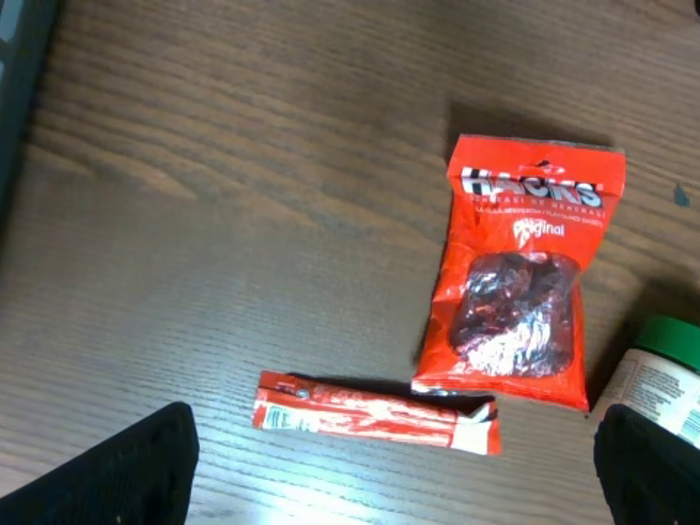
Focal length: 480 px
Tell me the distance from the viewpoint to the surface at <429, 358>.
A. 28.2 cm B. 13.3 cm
A

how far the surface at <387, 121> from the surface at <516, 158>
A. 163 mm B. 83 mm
B

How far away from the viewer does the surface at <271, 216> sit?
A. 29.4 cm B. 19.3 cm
A

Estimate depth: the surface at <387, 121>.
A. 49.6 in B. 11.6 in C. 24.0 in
B

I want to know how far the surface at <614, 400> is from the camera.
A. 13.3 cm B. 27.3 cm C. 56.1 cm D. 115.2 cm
B

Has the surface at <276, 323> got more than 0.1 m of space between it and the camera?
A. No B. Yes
B

